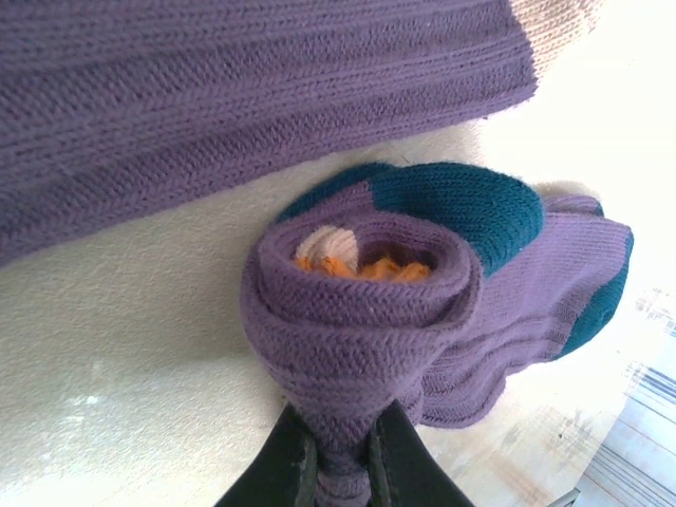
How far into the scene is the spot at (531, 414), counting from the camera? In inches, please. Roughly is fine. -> approximately 11 in
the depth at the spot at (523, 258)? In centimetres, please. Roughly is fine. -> approximately 14 cm
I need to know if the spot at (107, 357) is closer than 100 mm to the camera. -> yes
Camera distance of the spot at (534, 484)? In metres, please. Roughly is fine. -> approximately 0.36 m
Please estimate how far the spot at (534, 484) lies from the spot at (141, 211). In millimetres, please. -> approximately 418 mm
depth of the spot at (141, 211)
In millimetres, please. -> approximately 64 mm
